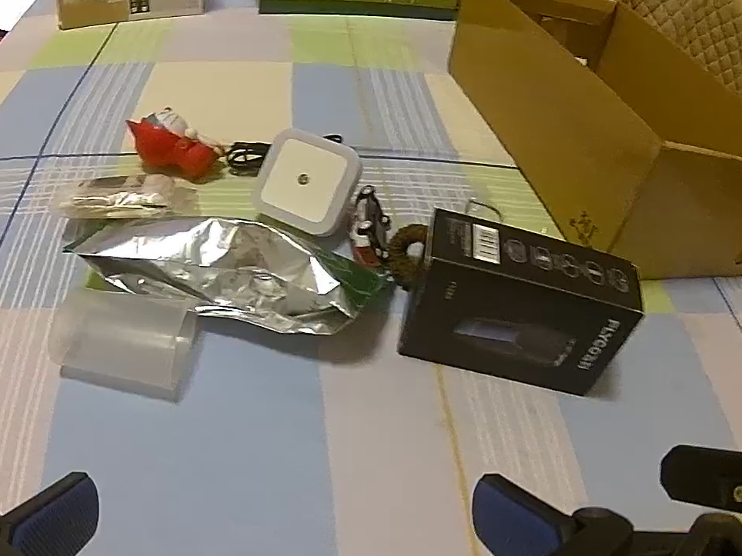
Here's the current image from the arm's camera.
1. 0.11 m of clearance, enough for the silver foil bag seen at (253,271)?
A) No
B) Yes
B
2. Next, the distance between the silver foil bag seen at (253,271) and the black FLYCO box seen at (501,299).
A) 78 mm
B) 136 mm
B
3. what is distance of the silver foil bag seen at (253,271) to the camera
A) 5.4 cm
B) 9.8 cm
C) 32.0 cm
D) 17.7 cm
C
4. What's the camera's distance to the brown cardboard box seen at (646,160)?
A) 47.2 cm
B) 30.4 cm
B
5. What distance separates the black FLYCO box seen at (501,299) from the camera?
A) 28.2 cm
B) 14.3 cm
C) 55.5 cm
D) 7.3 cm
A
